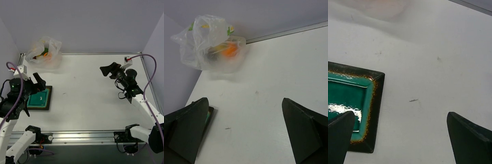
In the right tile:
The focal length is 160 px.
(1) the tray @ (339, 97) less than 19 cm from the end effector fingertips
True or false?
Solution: False.
